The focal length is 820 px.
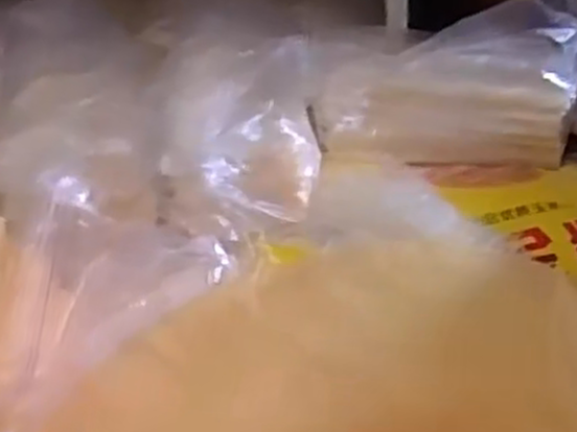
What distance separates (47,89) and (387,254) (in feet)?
1.093

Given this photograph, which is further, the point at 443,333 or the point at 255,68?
the point at 255,68

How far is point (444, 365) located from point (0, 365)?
1.095 ft

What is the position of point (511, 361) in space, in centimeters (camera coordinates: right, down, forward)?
(18.0, 11.8, 64.5)

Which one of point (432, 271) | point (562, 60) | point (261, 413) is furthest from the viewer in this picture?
point (562, 60)

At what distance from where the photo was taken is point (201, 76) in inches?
29.94

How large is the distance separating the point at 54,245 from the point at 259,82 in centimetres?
22.8

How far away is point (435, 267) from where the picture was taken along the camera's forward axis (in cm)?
72.6

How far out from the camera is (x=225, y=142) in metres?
0.723

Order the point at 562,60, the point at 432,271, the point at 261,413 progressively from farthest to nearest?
the point at 562,60
the point at 432,271
the point at 261,413

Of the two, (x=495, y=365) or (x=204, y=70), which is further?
(x=204, y=70)

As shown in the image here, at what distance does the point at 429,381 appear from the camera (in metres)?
0.649

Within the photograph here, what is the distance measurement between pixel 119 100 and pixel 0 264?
181mm

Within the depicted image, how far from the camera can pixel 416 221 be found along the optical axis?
2.505 feet

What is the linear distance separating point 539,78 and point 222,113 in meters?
0.314

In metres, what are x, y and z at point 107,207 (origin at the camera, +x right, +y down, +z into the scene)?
(-0.157, -0.007, 0.746)

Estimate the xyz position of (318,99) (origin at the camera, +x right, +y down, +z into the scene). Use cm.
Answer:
(3.2, -11.9, 85.0)

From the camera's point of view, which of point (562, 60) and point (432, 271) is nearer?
point (432, 271)

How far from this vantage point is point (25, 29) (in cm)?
87.6

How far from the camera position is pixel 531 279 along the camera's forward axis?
70.2cm

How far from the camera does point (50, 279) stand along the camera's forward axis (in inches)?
27.23

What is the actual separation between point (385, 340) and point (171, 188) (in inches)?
9.18

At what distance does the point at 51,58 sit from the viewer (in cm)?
85.9
